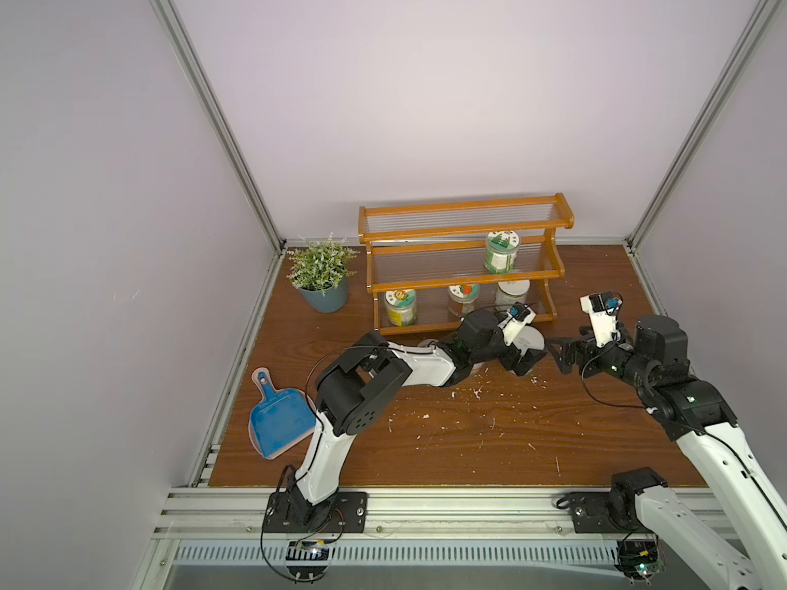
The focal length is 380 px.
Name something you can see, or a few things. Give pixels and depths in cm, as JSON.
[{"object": "green tree lid jar", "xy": [500, 253], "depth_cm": 90.4}, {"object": "potted green plant", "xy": [320, 271], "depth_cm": 96.5}, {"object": "aluminium front rail", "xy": [476, 513], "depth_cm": 76.6}]
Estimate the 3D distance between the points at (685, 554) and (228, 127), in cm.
125.0
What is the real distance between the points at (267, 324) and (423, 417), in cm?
51.7
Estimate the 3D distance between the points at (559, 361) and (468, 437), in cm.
31.0
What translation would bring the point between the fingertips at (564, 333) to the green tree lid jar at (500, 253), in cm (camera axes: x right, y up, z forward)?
-9.9, 16.9, 15.8
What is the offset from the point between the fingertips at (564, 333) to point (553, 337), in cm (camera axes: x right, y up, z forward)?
-3.7, 0.1, -5.2
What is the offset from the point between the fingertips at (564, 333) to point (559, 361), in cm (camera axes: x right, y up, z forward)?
-3.2, -3.9, -6.7
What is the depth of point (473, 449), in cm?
82.7
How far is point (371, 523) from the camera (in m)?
0.742
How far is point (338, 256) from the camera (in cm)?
97.1
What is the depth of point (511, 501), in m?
0.775
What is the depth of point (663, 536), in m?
0.584
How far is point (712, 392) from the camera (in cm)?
50.8
